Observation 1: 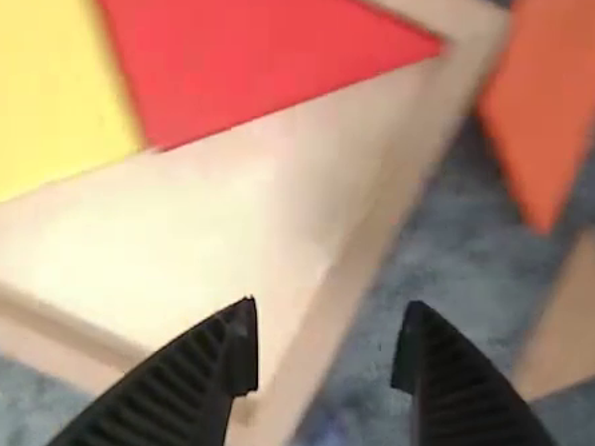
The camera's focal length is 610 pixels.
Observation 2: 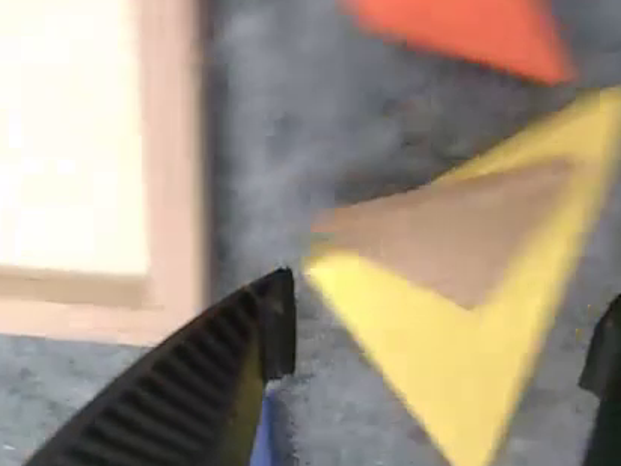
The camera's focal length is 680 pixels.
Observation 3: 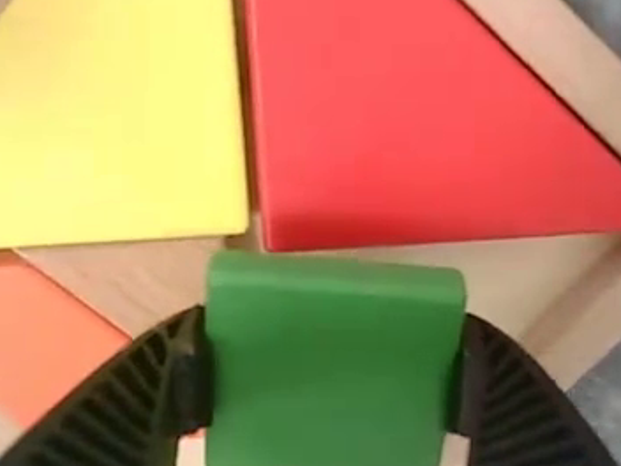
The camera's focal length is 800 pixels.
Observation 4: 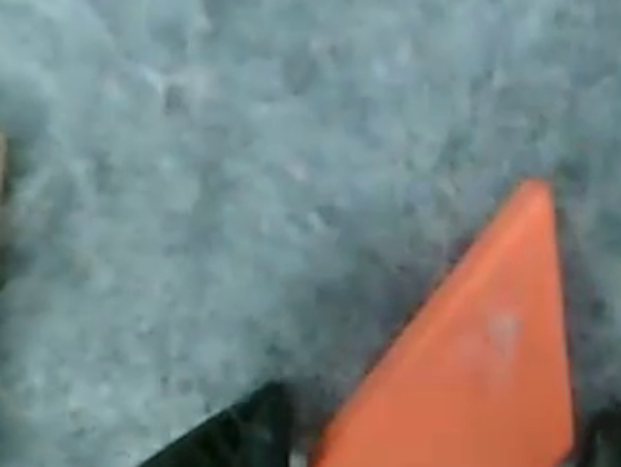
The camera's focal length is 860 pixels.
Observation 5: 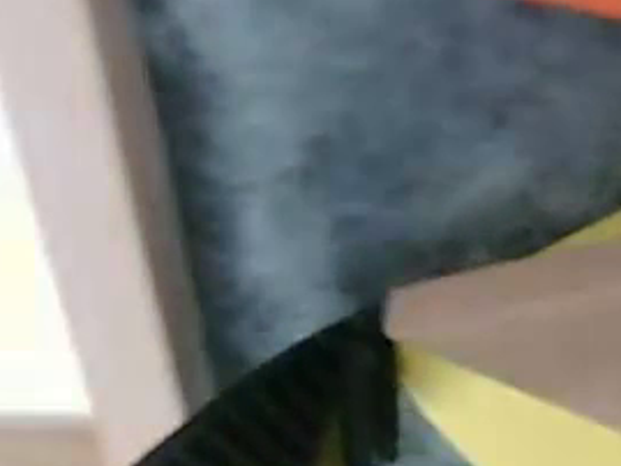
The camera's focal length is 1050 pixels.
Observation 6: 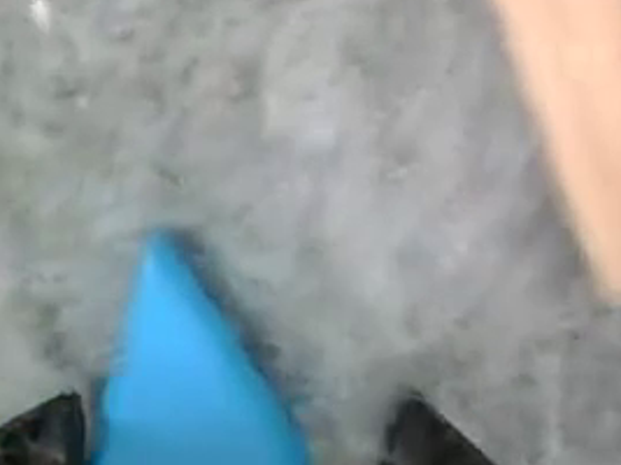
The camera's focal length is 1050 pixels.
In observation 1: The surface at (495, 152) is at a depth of 0.144 metres.
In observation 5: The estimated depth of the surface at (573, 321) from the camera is 0.100 metres.
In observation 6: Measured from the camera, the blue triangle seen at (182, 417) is 0.111 metres away.
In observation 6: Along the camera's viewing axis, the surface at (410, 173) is 0.107 metres out.
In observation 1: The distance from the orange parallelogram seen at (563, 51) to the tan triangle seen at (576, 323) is 0.064 metres.
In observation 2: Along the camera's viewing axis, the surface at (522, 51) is 0.110 metres out.
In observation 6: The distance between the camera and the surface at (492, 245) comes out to 0.112 metres.
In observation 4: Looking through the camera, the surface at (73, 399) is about 0.117 metres away.
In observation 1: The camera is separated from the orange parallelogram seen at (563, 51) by 0.134 metres.
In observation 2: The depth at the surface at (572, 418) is 0.159 metres.
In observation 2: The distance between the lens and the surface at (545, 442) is 0.164 metres.
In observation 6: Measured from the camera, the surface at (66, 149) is 0.103 metres away.
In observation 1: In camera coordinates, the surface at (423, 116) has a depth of 0.143 metres.
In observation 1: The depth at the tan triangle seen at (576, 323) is 0.149 metres.
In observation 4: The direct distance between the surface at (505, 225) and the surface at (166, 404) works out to 0.051 metres.
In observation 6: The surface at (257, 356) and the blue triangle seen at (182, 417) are 0.011 metres apart.
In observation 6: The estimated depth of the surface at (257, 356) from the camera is 0.117 metres.
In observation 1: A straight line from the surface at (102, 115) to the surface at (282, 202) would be 0.047 metres long.
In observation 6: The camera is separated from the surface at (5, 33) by 0.097 metres.
